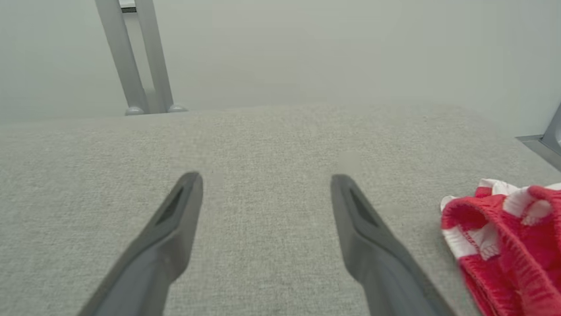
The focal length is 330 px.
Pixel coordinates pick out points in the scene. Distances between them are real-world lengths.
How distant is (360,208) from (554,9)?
83.7 cm

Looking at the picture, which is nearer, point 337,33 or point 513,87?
point 337,33

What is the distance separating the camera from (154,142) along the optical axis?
30.7cm

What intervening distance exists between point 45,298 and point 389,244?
7.48 inches

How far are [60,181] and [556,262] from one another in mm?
332

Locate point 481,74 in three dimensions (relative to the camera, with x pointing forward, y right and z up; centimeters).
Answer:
(73.0, 43.4, 18.0)

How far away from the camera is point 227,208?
0.763 ft

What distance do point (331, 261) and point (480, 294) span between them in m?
0.080

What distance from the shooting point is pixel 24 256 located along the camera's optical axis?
19.0 centimetres

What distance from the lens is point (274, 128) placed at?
33.5 cm

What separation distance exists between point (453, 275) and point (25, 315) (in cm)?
24.1

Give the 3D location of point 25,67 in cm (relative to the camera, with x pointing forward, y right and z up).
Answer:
(57.6, -48.8, 17.4)

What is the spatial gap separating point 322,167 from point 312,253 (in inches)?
3.56

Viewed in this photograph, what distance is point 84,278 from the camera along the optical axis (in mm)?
181

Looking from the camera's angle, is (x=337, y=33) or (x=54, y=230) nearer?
(x=54, y=230)

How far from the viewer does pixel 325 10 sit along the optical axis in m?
0.600

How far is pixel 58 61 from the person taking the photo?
1.899 feet

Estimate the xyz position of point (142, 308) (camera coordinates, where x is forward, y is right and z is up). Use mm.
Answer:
(64, -28, -31)

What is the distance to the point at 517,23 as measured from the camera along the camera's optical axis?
673 millimetres

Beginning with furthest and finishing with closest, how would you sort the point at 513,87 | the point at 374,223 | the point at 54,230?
the point at 513,87
the point at 54,230
the point at 374,223

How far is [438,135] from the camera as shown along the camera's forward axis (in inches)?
13.10

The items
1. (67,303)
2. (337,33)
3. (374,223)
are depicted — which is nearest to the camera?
(374,223)

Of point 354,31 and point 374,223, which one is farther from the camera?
point 354,31
